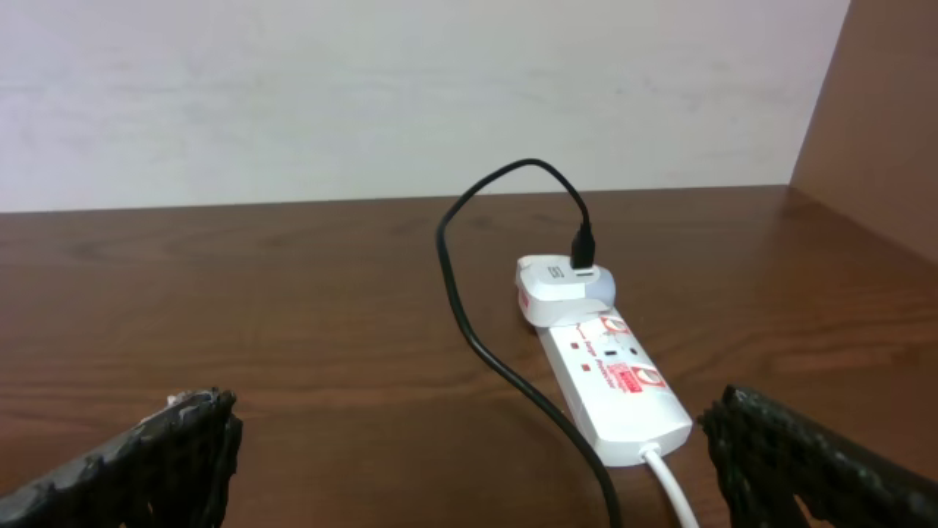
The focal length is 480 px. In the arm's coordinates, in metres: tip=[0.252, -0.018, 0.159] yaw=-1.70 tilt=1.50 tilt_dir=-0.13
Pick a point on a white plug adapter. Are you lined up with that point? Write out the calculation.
White plug adapter: pixel (562, 288)
Spot straight below the gripper: below the image
Offset right in the image ≈ 0.068 m
Offset up in the image ≈ 0.228 m
Image right, in the arm's axes = (cos(yaw), sin(yaw)) = (cos(-1.70), sin(-1.70)) = (-0.129, -0.992)
Image up, in the arm's axes = (-sin(yaw), cos(yaw)) = (0.992, -0.129)
Move = offset right * image right + offset up * image up = 0.068 * (-0.129, -0.992) + 0.228 * (0.992, -0.129) = (0.217, -0.097) m
Goal = tip + move = (0.252, -0.018) + (0.217, -0.097) = (0.469, -0.115) m
Distance to move = sqrt(0.217^2 + (-0.097)^2) = 0.238 m
Lined up (within 0.02 m)? 0.238 >= 0.02, so no
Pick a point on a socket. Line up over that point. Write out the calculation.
Socket: pixel (616, 377)
Spot straight below the gripper: below the image
Offset right in the image ≈ 0.094 m
Offset up in the image ≈ 0.162 m
Image right, in the arm's axes = (cos(yaw), sin(yaw)) = (cos(-1.70), sin(-1.70)) = (-0.129, -0.992)
Image up, in the arm's axes = (-sin(yaw), cos(yaw)) = (0.992, -0.129)
Move = offset right * image right + offset up * image up = 0.094 * (-0.129, -0.992) + 0.162 * (0.992, -0.129) = (0.149, -0.114) m
Goal = tip + move = (0.252, -0.018) + (0.149, -0.114) = (0.401, -0.132) m
Distance to move = sqrt(0.149^2 + (-0.114)^2) = 0.188 m
Lined up before the move (within 0.02 m)? 0.188 >= 0.02, so no
